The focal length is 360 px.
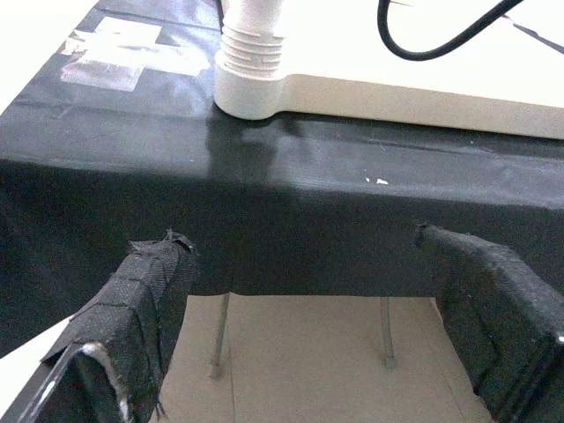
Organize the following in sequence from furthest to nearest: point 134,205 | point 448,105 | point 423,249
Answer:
point 448,105, point 134,205, point 423,249

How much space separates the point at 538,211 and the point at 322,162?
0.559ft

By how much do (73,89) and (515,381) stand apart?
0.302 metres

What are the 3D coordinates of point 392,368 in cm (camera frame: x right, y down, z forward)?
(27.1, 38.0, 88.7)

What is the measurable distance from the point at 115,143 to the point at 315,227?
14.5 cm

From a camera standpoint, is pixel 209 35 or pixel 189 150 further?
pixel 209 35

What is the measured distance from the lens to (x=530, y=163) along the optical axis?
0.315 metres

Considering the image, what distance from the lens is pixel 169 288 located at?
0.260 feet

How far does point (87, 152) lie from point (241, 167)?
0.313ft

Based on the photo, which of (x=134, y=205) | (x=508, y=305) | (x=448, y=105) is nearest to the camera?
(x=508, y=305)

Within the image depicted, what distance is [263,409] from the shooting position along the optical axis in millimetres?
782

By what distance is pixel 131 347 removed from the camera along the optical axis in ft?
0.212

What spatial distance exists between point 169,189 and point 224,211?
0.038 metres

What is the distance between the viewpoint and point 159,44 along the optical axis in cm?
34.1

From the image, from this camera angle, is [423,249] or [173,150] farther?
[173,150]

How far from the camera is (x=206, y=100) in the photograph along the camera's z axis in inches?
11.57

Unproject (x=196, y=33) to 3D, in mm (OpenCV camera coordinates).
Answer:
(-92, -194, 381)

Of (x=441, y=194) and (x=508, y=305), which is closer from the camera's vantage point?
(x=508, y=305)

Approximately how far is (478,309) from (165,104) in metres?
0.259

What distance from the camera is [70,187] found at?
217mm

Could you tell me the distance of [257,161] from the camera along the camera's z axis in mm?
252

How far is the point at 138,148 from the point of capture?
9.26 inches

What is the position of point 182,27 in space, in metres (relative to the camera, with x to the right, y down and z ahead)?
(-0.107, -0.201, 0.384)
